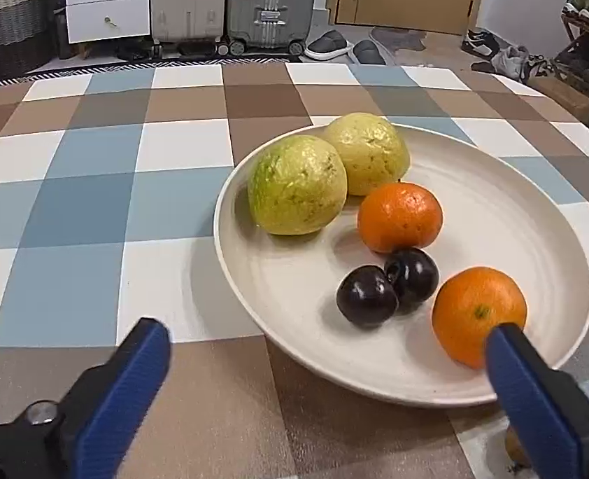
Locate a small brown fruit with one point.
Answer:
(515,447)

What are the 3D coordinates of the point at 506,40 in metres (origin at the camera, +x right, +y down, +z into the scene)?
(1.189, -1.111, 2.024)

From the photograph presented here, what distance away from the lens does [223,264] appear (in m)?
0.175

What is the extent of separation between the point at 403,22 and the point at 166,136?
226.7cm

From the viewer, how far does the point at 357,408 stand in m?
0.162

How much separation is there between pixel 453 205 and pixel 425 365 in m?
0.119

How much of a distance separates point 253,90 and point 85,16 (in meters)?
1.459

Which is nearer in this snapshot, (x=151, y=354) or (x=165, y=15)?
(x=151, y=354)

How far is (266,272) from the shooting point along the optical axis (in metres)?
0.206

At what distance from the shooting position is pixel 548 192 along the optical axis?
285mm

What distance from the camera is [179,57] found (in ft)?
5.056

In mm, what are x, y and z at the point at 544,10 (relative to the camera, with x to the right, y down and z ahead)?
(1248, -1134, 1670)

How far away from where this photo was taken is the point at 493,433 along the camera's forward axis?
0.153m

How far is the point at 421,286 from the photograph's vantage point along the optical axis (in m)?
0.182

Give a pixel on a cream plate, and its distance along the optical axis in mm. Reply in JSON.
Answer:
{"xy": [521, 213], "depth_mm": 242}

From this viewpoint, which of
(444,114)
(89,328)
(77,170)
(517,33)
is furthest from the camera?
(517,33)

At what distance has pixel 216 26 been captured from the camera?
152.6cm

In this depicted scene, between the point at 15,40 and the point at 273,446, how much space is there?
1.796 m

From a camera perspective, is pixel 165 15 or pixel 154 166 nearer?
pixel 154 166
